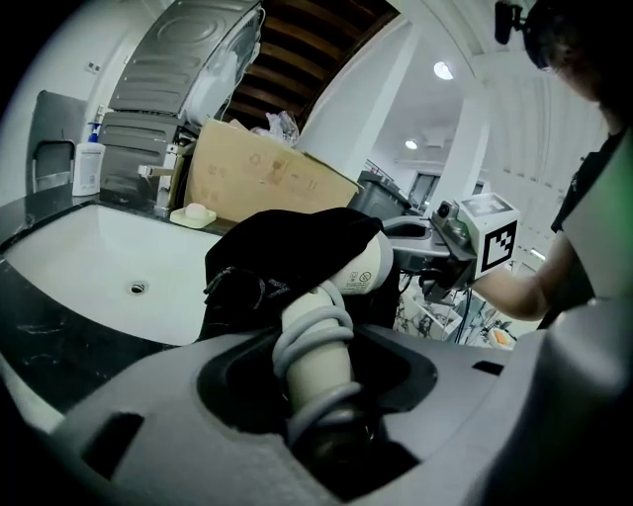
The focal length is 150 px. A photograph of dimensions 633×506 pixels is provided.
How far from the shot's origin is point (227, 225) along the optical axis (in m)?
0.387

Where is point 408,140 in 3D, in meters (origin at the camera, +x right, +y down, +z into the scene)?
(3.202, -3.808, 3.934)

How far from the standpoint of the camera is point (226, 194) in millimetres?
387

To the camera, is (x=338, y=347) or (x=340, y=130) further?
(x=340, y=130)

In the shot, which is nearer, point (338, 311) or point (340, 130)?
point (338, 311)

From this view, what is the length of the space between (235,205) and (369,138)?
0.717 meters

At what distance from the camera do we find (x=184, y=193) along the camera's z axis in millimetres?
354

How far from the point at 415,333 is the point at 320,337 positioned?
0.665m

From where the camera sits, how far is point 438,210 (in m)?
0.166

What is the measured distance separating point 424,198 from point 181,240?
6674 millimetres

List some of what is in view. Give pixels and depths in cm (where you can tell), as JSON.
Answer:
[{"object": "soap bottle", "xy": [87, 163]}, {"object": "white hair dryer", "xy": [361, 269], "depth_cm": 11.9}, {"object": "tap", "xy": [163, 180]}]

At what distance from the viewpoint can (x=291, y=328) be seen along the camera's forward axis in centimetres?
8.0

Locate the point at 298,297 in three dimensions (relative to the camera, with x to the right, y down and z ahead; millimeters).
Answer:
(-12, 32, 99)

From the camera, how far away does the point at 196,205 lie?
34.5 cm

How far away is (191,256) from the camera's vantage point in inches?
8.95

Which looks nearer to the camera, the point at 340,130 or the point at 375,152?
the point at 340,130

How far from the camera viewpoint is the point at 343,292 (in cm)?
11.6

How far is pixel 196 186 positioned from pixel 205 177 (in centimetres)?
4.0
